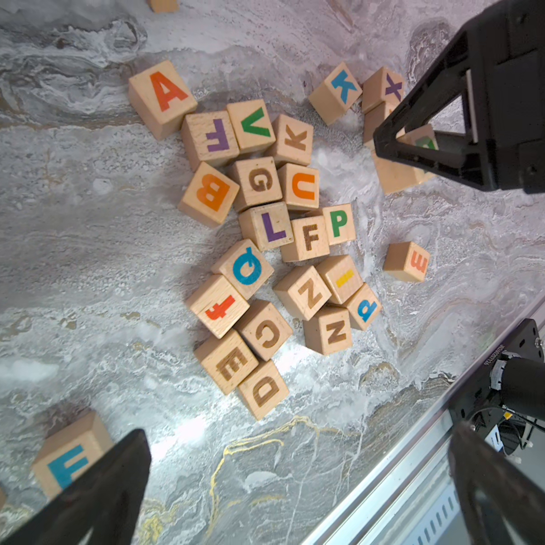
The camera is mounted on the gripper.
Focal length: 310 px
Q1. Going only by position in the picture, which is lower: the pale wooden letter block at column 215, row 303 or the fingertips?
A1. In the picture, the fingertips appear lower than the pale wooden letter block at column 215, row 303.

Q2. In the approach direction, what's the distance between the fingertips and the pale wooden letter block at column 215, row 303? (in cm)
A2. Looks like 11.1 cm.

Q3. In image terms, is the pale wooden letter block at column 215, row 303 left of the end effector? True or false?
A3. True

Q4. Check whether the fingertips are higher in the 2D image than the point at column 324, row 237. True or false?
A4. False.

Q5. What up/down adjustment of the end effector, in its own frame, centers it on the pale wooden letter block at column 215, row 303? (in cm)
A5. Move the gripper 2.4 cm down.

